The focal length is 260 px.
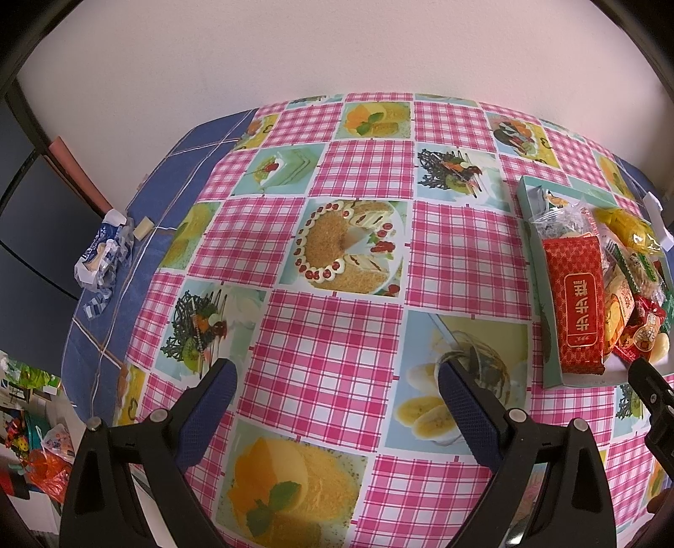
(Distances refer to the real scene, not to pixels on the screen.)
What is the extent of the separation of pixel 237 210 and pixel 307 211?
100 mm

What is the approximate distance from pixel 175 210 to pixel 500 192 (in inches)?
18.37

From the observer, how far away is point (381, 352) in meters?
0.201

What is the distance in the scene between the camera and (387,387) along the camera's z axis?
188mm

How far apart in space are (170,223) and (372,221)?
1.012ft

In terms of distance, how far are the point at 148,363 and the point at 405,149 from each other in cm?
42.0

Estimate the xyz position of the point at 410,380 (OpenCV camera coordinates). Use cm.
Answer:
(5.8, 7.0, 18.6)

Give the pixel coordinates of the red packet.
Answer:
(579, 308)

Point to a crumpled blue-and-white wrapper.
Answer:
(103,257)

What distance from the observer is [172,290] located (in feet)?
0.890

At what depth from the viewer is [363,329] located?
212 mm

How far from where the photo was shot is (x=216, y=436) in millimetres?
188

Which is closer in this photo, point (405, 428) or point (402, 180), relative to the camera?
point (405, 428)

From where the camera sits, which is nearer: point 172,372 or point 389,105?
point 172,372

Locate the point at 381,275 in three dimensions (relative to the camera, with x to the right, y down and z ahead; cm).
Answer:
(4.0, -1.2, 23.0)

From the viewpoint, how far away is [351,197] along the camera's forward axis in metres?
0.281

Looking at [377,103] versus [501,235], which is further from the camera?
[377,103]

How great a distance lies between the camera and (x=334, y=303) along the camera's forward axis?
0.746 ft

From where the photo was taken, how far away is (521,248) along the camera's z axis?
0.704 feet
